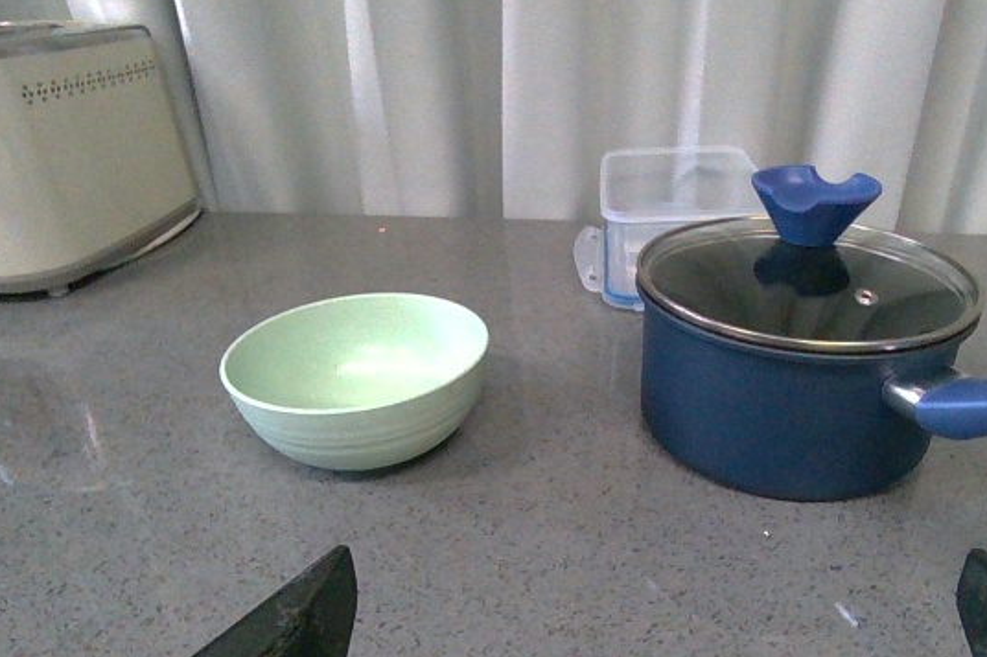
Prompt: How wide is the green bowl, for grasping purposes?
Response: I'd put it at 119 millimeters.

